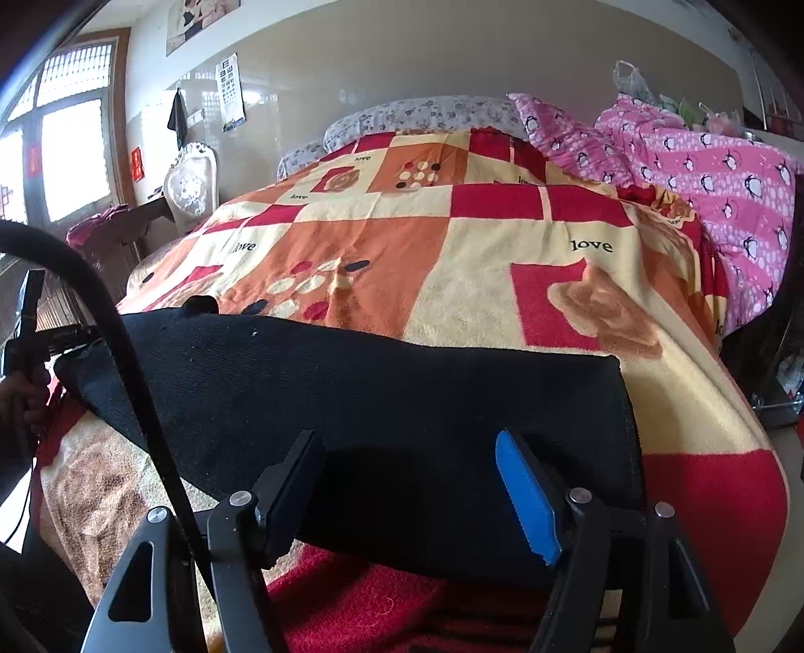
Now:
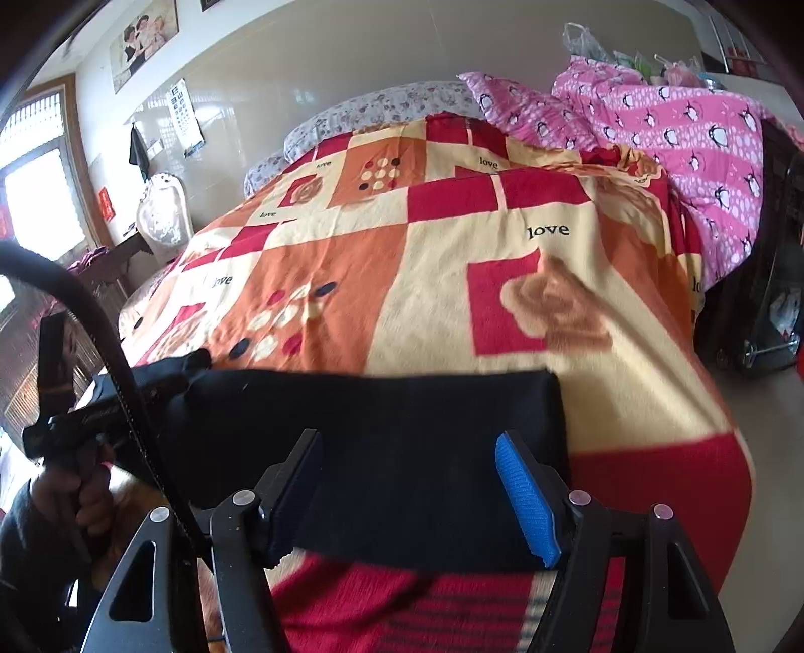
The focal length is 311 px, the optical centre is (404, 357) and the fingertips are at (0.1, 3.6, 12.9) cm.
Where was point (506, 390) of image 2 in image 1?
[572, 373]
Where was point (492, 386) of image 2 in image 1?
[555, 365]
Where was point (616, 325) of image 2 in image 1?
[667, 336]
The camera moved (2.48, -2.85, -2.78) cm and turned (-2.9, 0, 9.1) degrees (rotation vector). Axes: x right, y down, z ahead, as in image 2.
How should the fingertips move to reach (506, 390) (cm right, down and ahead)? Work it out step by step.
Same point in image 1: (572, 373)
Lens distortion: too large to triangulate
Estimated depth ~ 15.8 cm
Right of the camera ~ 5.4 cm
Down from the camera ~ 1.8 cm
Offset = (right, down, depth) - fingertips = (5.4, 1.8, 15.8) - (0.1, 3.6, 12.9) = (5.3, -1.8, 2.9) cm
Is that point where the fingertips would close? no
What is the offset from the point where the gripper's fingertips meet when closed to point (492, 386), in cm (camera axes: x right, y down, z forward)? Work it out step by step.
Same point in image 1: (555, 365)
Lens distortion: too large to triangulate
Estimated depth ~ 16.4 cm
Right of the camera ~ 4.8 cm
Down from the camera ~ 1.6 cm
Offset = (right, down, depth) - fingertips = (4.8, 1.6, 16.4) - (0.1, 3.6, 12.9) = (4.7, -2.0, 3.5) cm
Is that point where the fingertips would close? no
